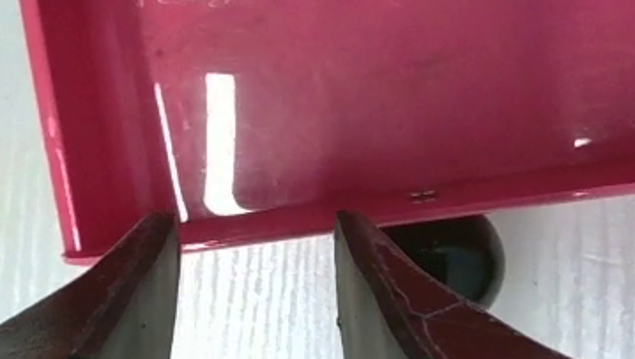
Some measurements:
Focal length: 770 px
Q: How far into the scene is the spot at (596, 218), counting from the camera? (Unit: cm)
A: 19.1 centimetres.
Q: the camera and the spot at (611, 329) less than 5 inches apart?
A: no
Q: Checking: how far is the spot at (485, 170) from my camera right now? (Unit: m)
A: Depth: 0.189 metres.
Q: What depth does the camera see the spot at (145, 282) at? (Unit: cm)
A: About 10.5 centimetres.
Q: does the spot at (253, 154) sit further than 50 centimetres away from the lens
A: no
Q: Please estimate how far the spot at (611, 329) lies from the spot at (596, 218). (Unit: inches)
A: Straight line: 1.1 inches.
